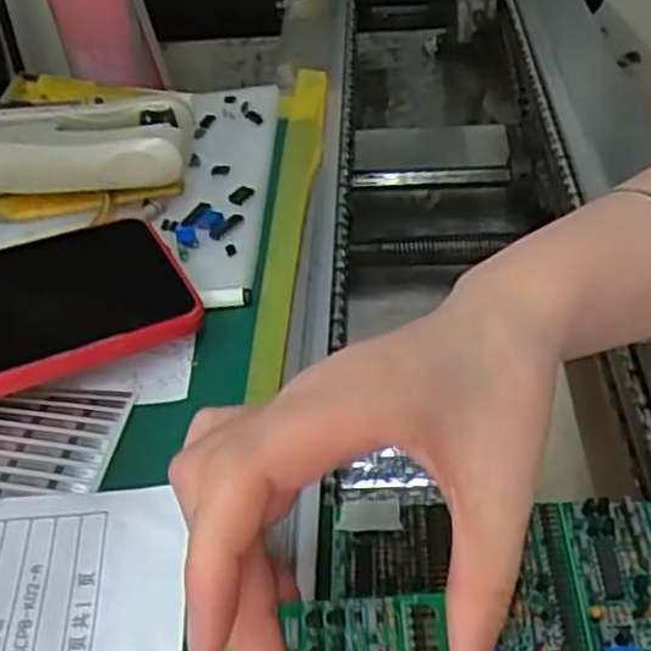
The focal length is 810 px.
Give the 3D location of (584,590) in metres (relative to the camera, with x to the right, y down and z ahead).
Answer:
(0.085, 0.087, 0.266)

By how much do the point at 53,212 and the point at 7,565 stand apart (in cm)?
20.4

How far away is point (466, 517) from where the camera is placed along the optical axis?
201 mm

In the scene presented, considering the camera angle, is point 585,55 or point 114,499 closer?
point 114,499

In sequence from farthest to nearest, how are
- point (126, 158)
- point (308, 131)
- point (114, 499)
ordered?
point (308, 131)
point (126, 158)
point (114, 499)

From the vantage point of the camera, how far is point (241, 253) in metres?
0.373

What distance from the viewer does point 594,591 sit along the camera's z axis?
0.868ft

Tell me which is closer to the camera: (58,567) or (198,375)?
(58,567)

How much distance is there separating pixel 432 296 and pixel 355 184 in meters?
0.105

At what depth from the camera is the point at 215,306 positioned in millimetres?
360

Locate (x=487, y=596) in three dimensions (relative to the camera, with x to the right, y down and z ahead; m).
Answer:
(0.039, 0.065, 0.195)

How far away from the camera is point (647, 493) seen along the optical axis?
331 mm

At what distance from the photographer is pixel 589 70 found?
0.748m

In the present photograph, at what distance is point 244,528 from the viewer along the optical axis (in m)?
0.168

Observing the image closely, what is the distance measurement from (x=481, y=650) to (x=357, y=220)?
0.444 m

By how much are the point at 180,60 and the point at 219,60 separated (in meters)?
0.037

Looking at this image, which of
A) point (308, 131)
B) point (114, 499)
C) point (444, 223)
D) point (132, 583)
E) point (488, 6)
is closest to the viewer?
point (132, 583)

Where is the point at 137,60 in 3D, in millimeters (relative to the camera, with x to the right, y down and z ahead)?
(-137, -193, 589)

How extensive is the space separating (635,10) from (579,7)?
57mm

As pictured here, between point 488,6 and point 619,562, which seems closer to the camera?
point 619,562

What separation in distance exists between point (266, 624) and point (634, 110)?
28.79 inches

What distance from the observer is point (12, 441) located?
30.7 cm

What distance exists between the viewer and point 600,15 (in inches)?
28.64
